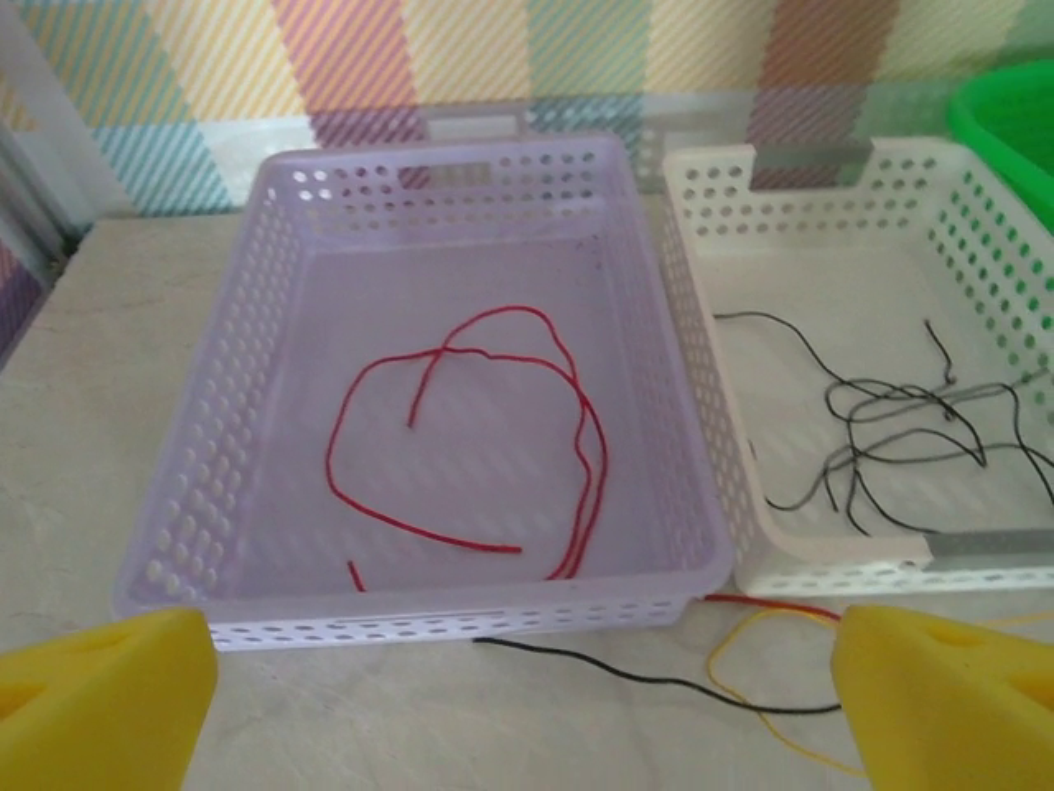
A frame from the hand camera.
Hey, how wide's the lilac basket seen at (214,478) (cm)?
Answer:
24.9 cm.
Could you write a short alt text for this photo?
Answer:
Two plastic baskets with pieces of cord in them sit on a pale surface, seen from between two yellow gripper jaws.
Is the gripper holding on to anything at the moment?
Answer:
Nothing visible between its jaws
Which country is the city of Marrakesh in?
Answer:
Marrakesh is in Morocco.
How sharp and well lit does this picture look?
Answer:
It is slightly soft and hazy, with fairly dim, muted light, but the main objects are still easy to make out.
